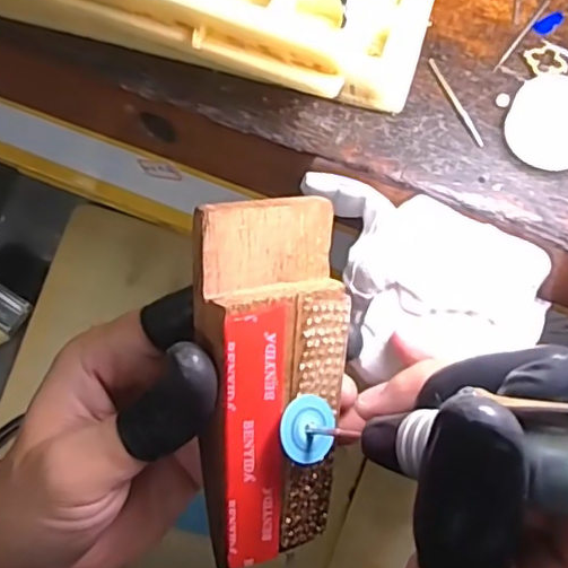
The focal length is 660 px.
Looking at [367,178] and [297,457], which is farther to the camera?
[367,178]

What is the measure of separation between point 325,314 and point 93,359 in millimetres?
89

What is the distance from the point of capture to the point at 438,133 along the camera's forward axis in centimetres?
24.9

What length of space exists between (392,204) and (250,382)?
8.7cm

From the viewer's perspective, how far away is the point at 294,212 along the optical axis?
0.213m

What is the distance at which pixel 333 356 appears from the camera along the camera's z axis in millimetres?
222

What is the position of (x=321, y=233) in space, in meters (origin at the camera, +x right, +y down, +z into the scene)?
(0.012, -0.017, 0.220)

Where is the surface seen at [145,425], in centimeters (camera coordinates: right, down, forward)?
(-4.5, 4.6, 21.1)

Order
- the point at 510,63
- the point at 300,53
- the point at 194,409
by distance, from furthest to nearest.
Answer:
the point at 510,63 → the point at 300,53 → the point at 194,409

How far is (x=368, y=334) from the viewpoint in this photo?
23.7 centimetres

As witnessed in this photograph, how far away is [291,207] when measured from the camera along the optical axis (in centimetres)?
21.2

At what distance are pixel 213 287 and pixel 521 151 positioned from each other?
0.125 m

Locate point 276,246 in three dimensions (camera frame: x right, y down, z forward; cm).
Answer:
(-0.3, -1.2, 21.3)

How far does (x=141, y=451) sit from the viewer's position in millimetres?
213

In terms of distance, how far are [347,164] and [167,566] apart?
0.319 m

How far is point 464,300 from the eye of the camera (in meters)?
0.236

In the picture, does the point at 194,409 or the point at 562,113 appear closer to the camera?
the point at 194,409

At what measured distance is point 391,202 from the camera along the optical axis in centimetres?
24.5

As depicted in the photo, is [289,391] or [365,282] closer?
[289,391]

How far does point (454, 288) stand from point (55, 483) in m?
0.153

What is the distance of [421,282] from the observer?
23.8 cm

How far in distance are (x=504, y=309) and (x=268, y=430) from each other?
9.4cm

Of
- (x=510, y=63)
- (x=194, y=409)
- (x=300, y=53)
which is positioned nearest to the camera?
(x=194, y=409)
